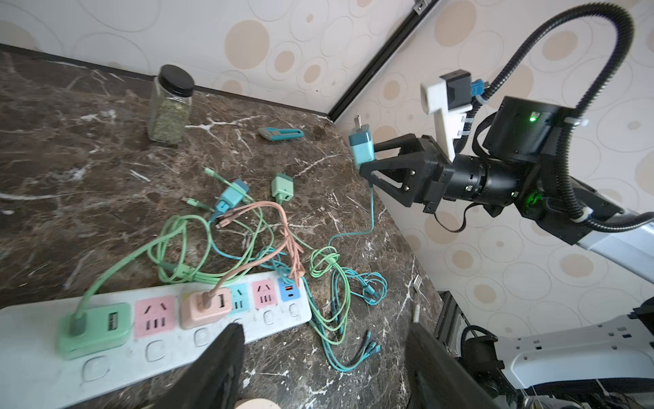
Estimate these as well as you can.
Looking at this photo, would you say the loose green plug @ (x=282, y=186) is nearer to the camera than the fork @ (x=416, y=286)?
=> yes
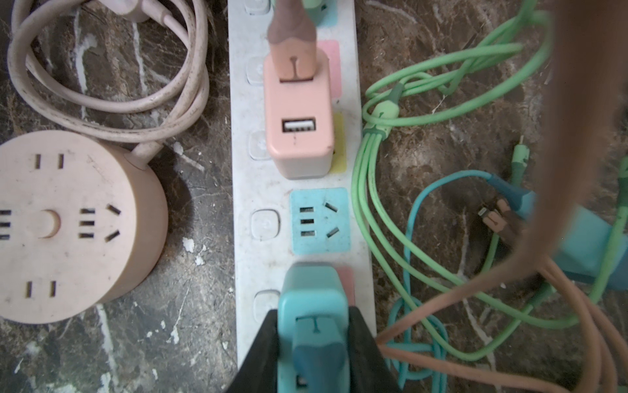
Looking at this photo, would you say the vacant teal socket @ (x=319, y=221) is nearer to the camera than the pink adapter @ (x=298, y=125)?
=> no
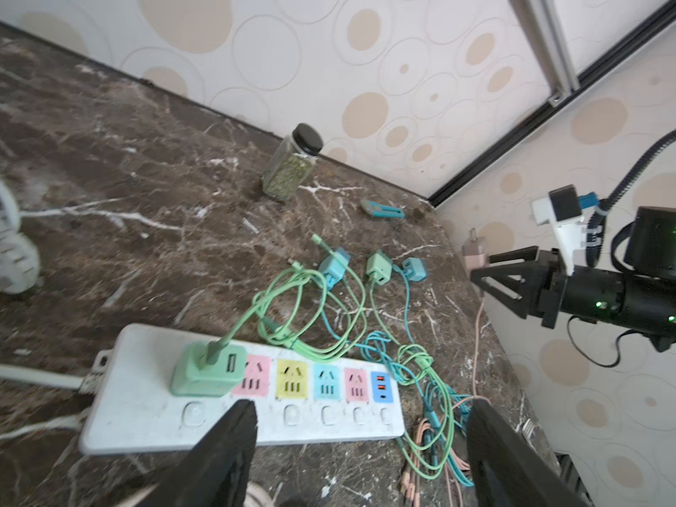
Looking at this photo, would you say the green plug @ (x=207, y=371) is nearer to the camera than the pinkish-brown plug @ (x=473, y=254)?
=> yes
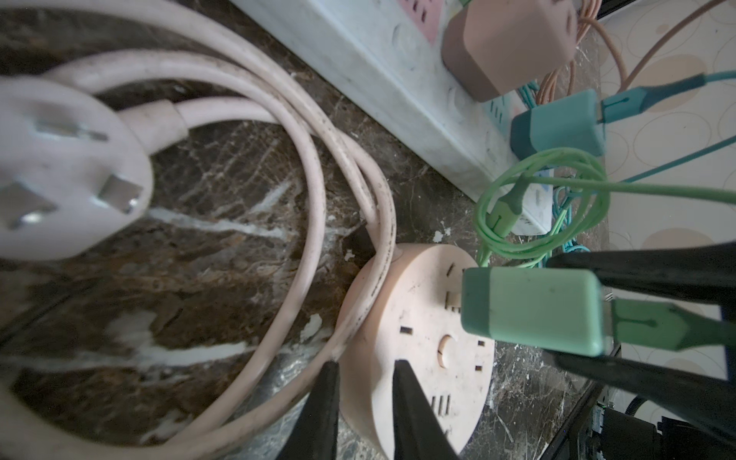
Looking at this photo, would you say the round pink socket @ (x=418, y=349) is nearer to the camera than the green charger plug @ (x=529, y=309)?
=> no
